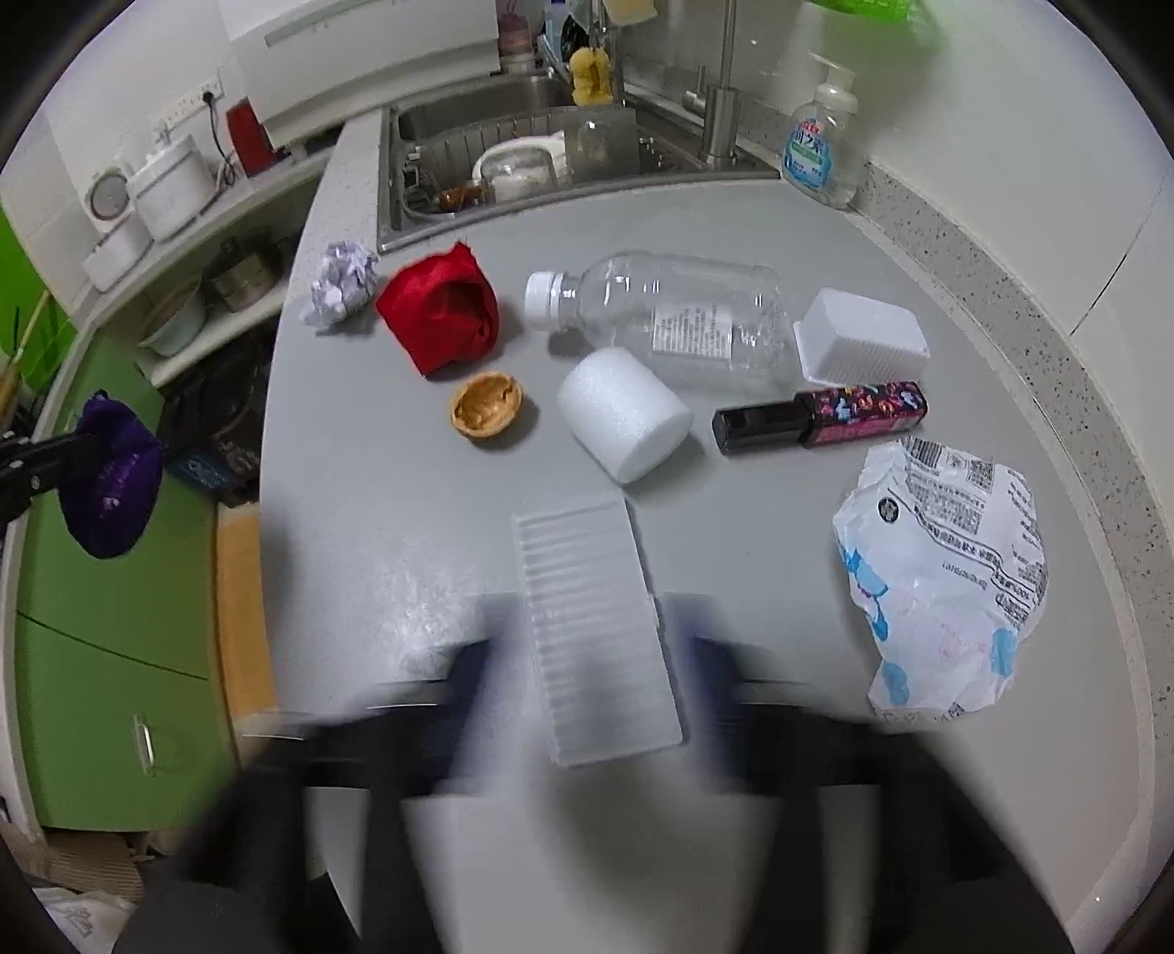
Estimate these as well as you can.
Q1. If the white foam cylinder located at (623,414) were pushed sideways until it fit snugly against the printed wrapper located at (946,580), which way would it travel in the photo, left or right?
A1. right

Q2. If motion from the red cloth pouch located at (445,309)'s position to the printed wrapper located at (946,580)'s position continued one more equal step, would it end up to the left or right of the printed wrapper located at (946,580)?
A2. right

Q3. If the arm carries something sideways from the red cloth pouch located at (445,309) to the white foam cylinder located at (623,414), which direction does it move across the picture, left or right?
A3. right

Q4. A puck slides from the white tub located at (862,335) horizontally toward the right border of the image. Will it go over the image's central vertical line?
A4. no

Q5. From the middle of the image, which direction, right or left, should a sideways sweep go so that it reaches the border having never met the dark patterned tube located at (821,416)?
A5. left

